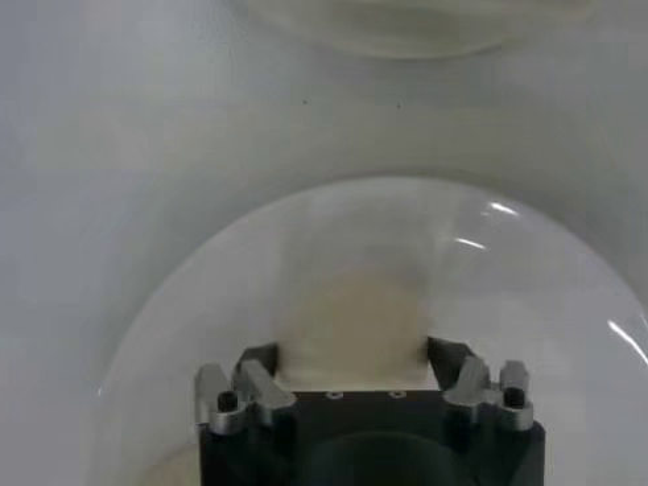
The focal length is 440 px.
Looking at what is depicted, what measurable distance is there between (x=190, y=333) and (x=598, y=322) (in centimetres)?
21.7

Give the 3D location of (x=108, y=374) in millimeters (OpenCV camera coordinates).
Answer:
(-119, 73, 241)

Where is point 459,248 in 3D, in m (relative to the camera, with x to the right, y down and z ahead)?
(0.073, 0.003, 0.232)

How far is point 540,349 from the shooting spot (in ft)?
0.775

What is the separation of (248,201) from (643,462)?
26.7cm

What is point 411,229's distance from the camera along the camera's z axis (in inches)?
9.04

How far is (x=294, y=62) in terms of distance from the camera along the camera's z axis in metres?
0.243

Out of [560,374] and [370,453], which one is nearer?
[370,453]

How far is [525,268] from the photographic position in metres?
0.231

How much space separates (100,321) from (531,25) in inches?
11.46

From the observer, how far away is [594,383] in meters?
0.234

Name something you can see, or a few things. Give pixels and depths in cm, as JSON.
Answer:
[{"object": "bun", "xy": [356, 311], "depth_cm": 23.5}]

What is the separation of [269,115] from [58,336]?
0.554 feet

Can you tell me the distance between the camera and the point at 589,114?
0.243 metres

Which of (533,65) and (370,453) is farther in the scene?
(533,65)

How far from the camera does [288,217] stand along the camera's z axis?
0.722 ft

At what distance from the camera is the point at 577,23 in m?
0.243

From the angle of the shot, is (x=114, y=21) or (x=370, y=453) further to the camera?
(x=114, y=21)
